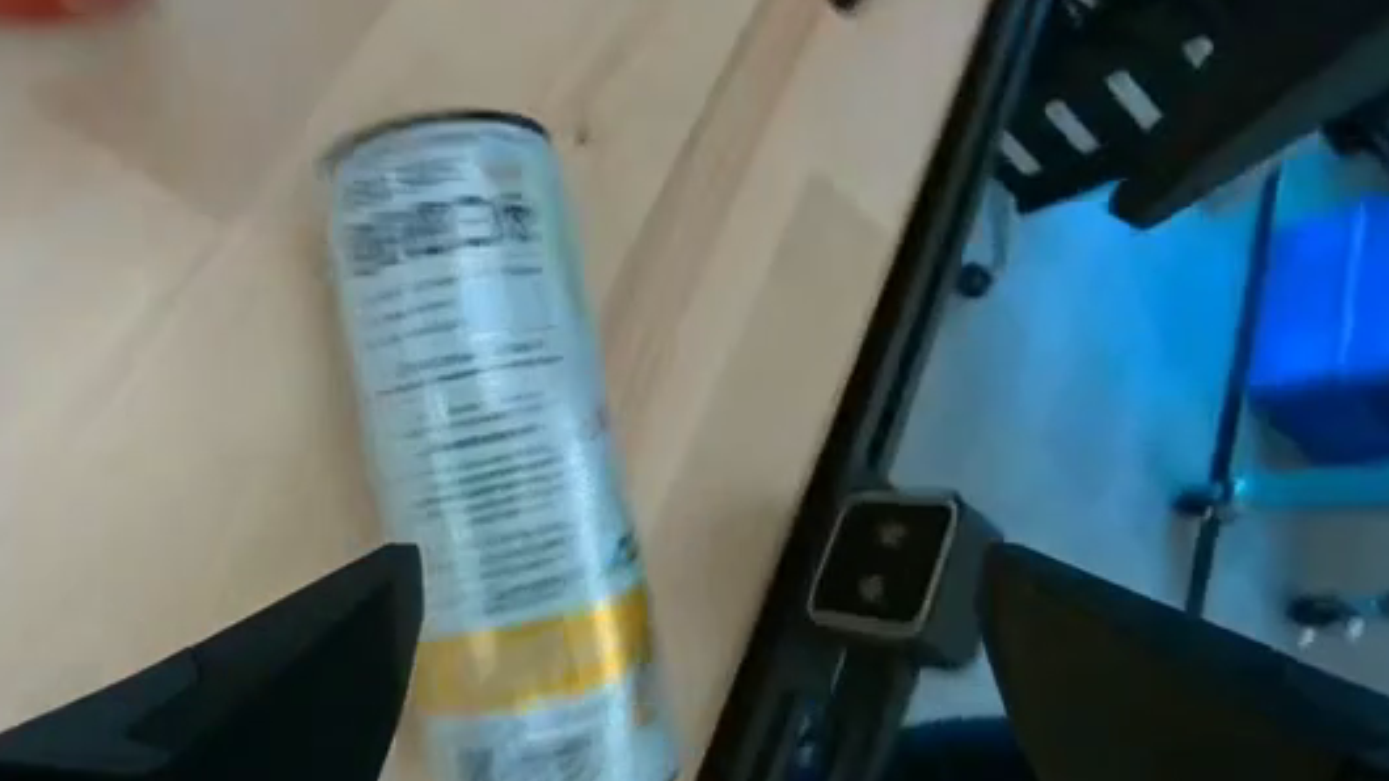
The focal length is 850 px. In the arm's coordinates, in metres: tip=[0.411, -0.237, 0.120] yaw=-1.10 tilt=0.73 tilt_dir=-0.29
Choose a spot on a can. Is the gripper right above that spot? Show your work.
Can: at (457, 260)
Going straight down, the gripper lands at: (459, 574)
Offset right in the image ≈ -0.006 m
Offset up in the image ≈ 0.066 m
Image right, in the arm's axes = (cos(yaw), sin(yaw)) = (cos(-1.10), sin(-1.10)) = (0.454, -0.891)
Image up, in the arm's axes = (-sin(yaw), cos(yaw)) = (0.891, 0.454)
Move = offset right × image right + offset up × image up = -0.006 × (0.454, -0.891) + 0.066 × (0.891, 0.454) = (0.056, 0.035) m
Target = tip + move = (0.411, -0.237) + (0.056, 0.035) = (0.467, -0.202) m
Length of the move = √(0.056² + 0.035²) = 0.066 m
Lined up (within 0.02 m)? 0.066 ≥ 0.02, so no
